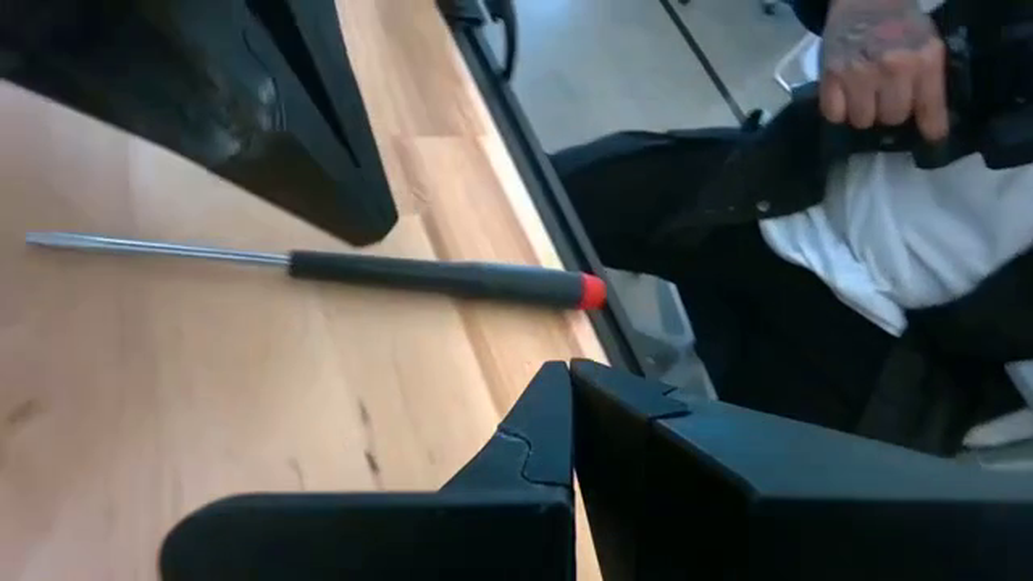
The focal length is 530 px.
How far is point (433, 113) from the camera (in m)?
0.228
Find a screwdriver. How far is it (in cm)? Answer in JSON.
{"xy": [533, 284], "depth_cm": 19.7}
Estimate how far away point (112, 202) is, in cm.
15.0
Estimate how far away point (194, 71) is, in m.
0.090
